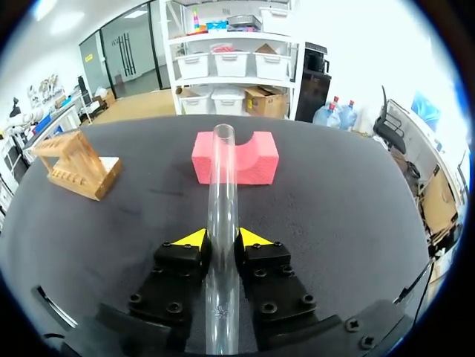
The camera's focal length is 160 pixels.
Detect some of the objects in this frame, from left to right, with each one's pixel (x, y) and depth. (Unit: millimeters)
1. cardboard box: [110, 99], 2662 mm
2. white plastic storage bin: [194, 65], 1099 mm
3. white plastic storage bin: [197, 100], 1361 mm
4. white plastic storage bin: [228, 100], 1321 mm
5. white plastic storage bin: [228, 64], 1058 mm
6. pink foam block: [257, 160], 144 mm
7. cardboard box: [263, 100], 1242 mm
8. white plastic storage bin: [269, 66], 1014 mm
9. blue water jug: [325, 116], 1134 mm
10. blue water jug: [348, 116], 1315 mm

